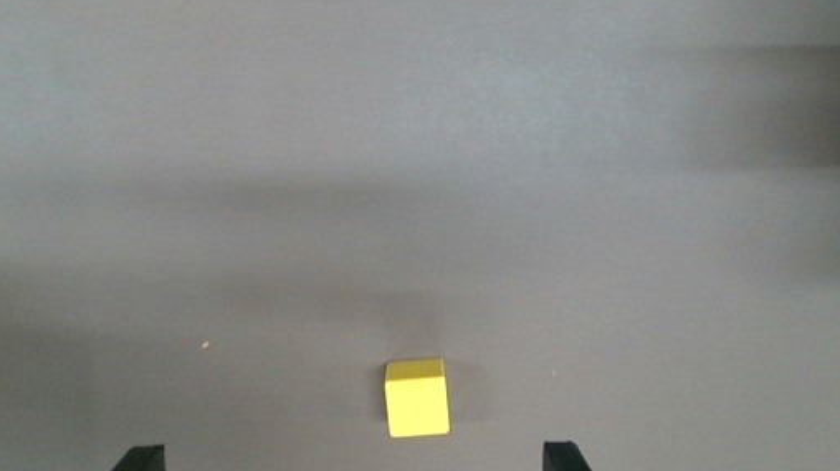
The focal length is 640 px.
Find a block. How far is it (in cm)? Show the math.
Position in the image: (417, 397)
Opposite edges: (413, 358), (419, 437)
Apparent size = sqrt((419 - 413)**2 + (437 - 358)**2) = 79 px
Physical size ~ 6.6 cm
Depth = focal length * physical size / apparent size = 640 * 6.6 / 79 = 53.5 cm
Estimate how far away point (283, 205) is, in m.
0.556
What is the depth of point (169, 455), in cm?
59.0
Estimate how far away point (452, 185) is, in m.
0.548
